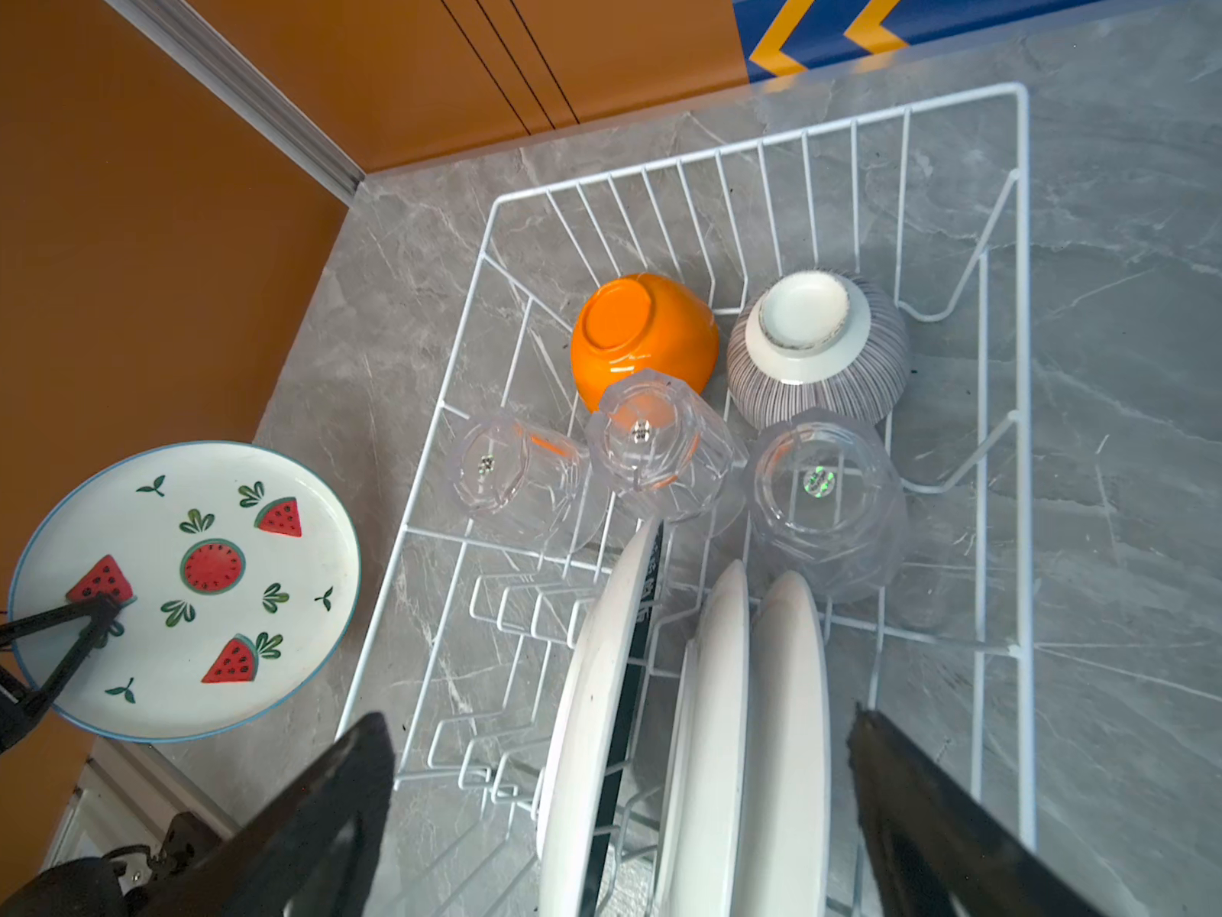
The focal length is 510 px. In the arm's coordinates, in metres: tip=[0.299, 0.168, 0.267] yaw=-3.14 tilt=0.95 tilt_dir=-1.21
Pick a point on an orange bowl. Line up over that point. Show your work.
Orange bowl: pixel (644, 326)
Where the gripper would land: (736, 709)
Offset right in the picture ≈ -0.062 m
Offset up in the picture ≈ 0.210 m
Picture right, in the arm's axes = (cos(yaw), sin(yaw)) = (cos(-3.14), sin(-3.14)) = (-1.000, -0.002)
Picture up, in the arm's axes = (-sin(yaw), cos(yaw)) = (0.002, -1.000)
Move = offset right × picture right + offset up × picture up = -0.062 × (-1.000, -0.002) + 0.210 × (0.002, -1.000) = (0.062, -0.210) m
Target = tip + move = (0.299, 0.168) + (0.062, -0.210) = (0.361, -0.042) m
Distance to move = √(0.062² + (-0.210)²) = 0.219 m
Already lined up (within 0.02 m)? 0.219 ≥ 0.02, so no
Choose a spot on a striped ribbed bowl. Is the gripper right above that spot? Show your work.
Striped ribbed bowl: pixel (817, 345)
Where the gripper would land: (736, 709)
Offset right in the picture ≈ 0.041 m
Offset up in the picture ≈ 0.166 m
Picture right, in the arm's axes = (cos(yaw), sin(yaw)) = (cos(-3.14), sin(-3.14)) = (-1.000, -0.002)
Picture up, in the arm's axes = (-sin(yaw), cos(yaw)) = (0.002, -1.000)
Move = offset right × picture right + offset up × picture up = 0.041 × (-1.000, -0.002) + 0.166 × (0.002, -1.000) = (-0.041, -0.166) m
Target = tip + move = (0.299, 0.168) + (-0.041, -0.166) = (0.258, 0.002) m
Distance to move = √((-0.041)² + (-0.166)²) = 0.171 m
Lined up (within 0.02 m)? 0.171 ≥ 0.02, so no
